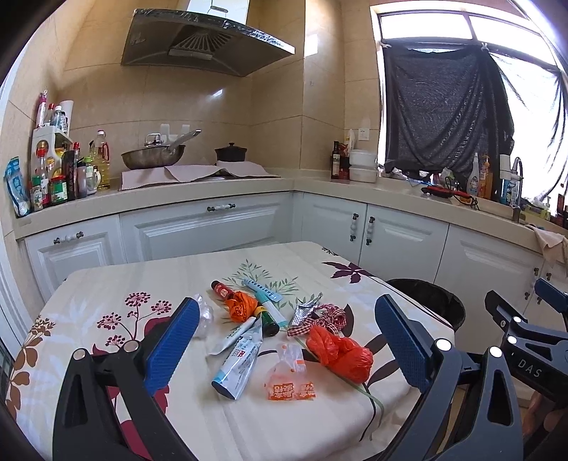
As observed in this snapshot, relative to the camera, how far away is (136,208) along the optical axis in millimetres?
573

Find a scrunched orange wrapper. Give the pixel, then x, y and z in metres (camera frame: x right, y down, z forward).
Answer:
[241, 306], at (-0.068, 0.103, 0.315)

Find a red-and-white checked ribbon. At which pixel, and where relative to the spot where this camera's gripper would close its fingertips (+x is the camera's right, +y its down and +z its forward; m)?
(325, 319), offset (0.057, 0.087, 0.182)

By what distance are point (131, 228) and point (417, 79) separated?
1.751 m

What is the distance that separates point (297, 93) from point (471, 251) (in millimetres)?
1166

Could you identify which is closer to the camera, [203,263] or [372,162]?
[203,263]

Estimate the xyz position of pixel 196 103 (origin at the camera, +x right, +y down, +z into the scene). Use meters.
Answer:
(-0.560, -0.840, 1.081)

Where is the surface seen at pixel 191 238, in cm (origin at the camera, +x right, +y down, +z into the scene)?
(-35.7, -0.1, 76.6)

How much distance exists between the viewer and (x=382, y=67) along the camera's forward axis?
109.2 cm

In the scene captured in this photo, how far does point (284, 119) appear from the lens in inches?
45.78

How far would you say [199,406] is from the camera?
0.171 metres

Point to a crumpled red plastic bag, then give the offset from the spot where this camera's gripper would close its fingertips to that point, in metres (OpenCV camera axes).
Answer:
(338, 349), offset (0.062, 0.098, 0.102)

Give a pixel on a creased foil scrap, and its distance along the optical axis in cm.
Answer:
[305, 311], 34.2 cm

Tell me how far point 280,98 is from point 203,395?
142.1 cm

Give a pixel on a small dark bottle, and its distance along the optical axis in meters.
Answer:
(268, 319), 0.304 meters

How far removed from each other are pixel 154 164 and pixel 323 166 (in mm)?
949

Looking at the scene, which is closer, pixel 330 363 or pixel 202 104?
pixel 330 363

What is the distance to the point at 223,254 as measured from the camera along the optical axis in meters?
0.582

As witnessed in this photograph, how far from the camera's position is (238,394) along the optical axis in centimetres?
19.4

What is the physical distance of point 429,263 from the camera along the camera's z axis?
0.682 m

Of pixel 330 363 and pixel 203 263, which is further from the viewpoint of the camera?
pixel 203 263

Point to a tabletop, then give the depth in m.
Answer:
[106,283], 0.370 m

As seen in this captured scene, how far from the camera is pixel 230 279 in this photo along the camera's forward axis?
452 mm
